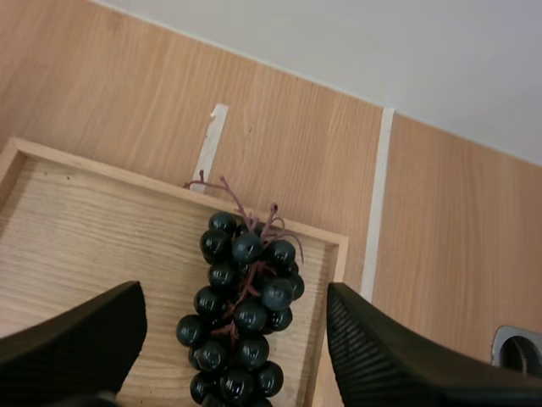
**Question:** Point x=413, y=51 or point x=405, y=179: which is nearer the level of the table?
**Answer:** point x=405, y=179

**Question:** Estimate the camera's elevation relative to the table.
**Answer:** 270 mm

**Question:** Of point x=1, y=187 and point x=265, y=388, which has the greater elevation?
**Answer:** point x=265, y=388

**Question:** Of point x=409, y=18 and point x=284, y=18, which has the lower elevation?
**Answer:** point x=284, y=18

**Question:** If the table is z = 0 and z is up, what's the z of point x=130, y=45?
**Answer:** 0 mm

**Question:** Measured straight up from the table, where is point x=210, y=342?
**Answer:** 48 mm

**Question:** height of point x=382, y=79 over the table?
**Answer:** 35 mm

